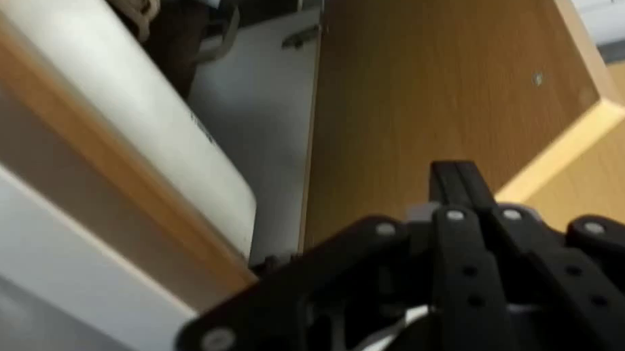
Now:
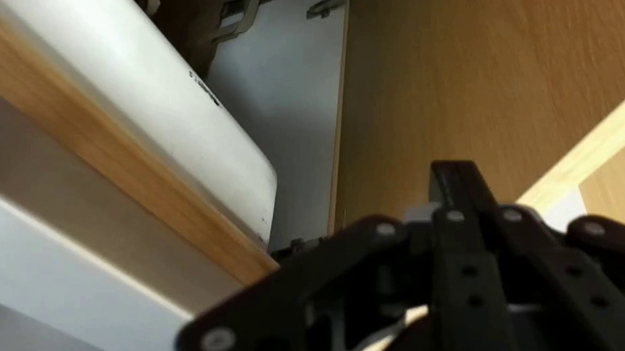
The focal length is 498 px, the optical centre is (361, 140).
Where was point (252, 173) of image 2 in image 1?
[237, 199]
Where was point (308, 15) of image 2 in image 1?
[283, 45]
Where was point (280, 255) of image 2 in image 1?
[258, 269]
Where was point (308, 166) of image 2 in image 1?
[280, 188]
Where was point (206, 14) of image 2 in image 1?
[186, 37]
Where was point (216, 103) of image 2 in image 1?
[210, 141]
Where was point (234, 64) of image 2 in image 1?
[212, 86]
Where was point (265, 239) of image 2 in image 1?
[246, 256]
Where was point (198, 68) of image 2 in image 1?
[179, 89]
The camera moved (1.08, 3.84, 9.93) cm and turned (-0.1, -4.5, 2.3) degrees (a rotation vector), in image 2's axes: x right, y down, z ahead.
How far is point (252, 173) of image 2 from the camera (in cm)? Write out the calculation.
In image 1: (237, 199)
Lens distortion: small
With the camera's turn undone = (237, 199) rotated by (0.1, 4.5, -2.3) degrees = (280, 201)
Parallax in x = 280 - 252 = 28 px
Pixels from centre = 280 - 361 = -81 px
Depth = (focal length * move right - pixels from centre * move ahead) / parallax = (498 * 1.08 - (-81) * 9.93) / 28 = (537.84 - (-804.33)) / 28 = 1342.17 / 28 = 47.9 cm
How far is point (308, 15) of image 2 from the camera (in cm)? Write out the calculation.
In image 1: (283, 45)
Lens distortion: small
With the camera's turn undone = (283, 45) rotated by (0.1, 4.5, -2.3) degrees = (319, 47)
Parallax in y = 47 - 15 = 32 px
Pixels from centre = 47 - 140 = -93 px
Depth = (focal length * move down - pixels from centre * move ahead) / parallax = (498 * 3.84 - (-93) * 9.93) / 32 = (1912.32 - (-923.49)) / 32 = 2835.81 / 32 = 88.6 cm
